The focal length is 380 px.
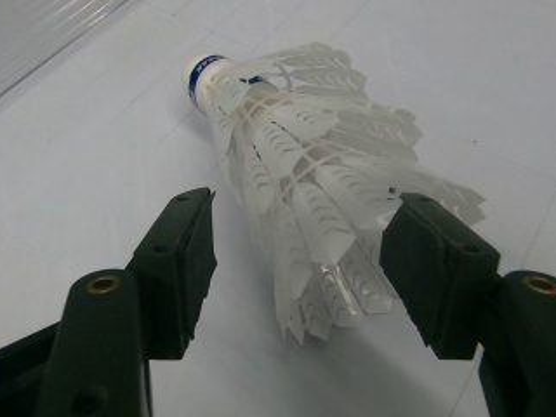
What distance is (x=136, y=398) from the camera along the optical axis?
0.158 ft

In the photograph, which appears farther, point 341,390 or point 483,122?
point 483,122

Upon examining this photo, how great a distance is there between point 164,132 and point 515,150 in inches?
6.03

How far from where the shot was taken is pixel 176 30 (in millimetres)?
210

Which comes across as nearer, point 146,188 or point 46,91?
point 146,188

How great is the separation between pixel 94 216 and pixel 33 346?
0.103m

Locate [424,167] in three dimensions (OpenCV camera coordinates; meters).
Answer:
(0.060, -0.017, 0.156)

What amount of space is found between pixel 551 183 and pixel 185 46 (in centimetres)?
18.4

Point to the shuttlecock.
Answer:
(310,164)

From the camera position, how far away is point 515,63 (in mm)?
181

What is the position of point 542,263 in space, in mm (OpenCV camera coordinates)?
(94, 19, 135)

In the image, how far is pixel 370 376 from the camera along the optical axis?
122 mm

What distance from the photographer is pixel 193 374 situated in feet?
0.411

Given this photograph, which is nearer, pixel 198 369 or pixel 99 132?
pixel 198 369

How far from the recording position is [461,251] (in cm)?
7.2

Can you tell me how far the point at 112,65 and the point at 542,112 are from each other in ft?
0.692

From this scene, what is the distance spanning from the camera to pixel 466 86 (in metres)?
0.176

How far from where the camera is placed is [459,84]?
0.177 meters
